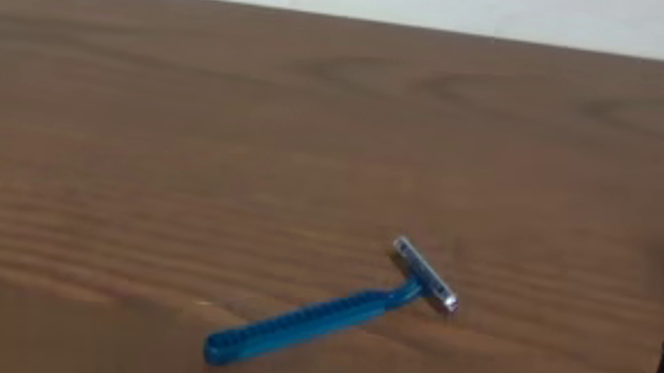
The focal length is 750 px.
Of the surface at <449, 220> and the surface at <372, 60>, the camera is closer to the surface at <449, 220>.
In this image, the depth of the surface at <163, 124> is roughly 18 inches.
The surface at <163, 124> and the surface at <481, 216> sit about 8 inches from each other.
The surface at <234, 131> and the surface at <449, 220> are 5 inches apart.
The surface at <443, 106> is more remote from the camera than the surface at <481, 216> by 4 inches.
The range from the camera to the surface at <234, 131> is 18 inches.
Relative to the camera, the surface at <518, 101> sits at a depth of 21 inches.
